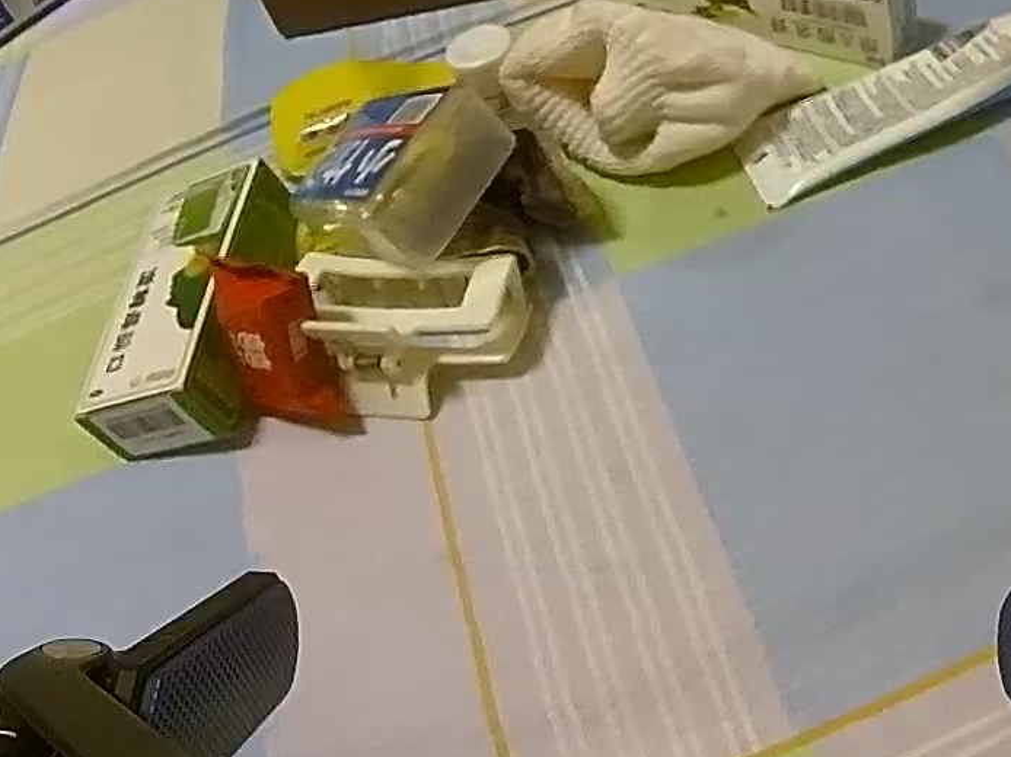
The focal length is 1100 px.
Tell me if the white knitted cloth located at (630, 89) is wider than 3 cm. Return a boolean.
True
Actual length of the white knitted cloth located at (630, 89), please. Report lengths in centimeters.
Maybe 9.4 cm.
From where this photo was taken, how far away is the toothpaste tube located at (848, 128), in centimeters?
Roughly 39.0 cm.
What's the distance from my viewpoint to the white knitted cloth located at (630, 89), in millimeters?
Around 378 mm.
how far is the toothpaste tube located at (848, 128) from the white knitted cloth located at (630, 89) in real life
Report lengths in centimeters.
Roughly 8.1 cm in a straight line.
